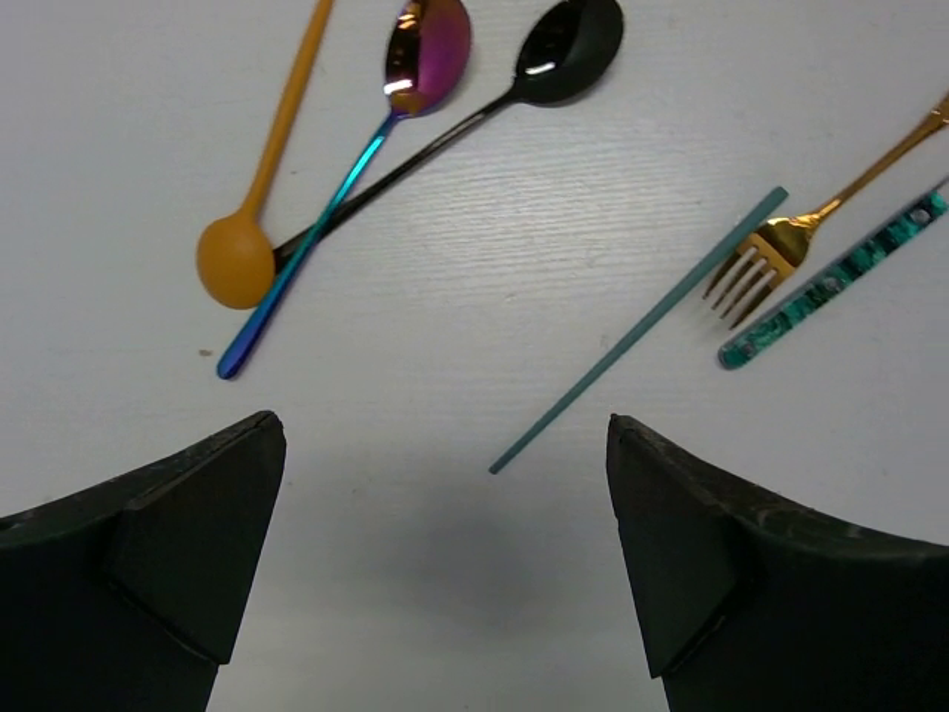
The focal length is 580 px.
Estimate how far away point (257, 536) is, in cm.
13.1
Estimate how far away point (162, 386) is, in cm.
30.1
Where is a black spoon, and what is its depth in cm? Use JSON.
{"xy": [568, 51], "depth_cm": 25.5}
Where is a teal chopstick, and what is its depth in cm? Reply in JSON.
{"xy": [779, 193], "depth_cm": 26.5}
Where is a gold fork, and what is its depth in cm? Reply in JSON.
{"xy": [773, 252], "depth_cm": 26.7}
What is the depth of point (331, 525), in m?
0.30
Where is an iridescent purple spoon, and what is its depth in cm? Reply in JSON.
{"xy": [430, 45], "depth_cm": 25.6}
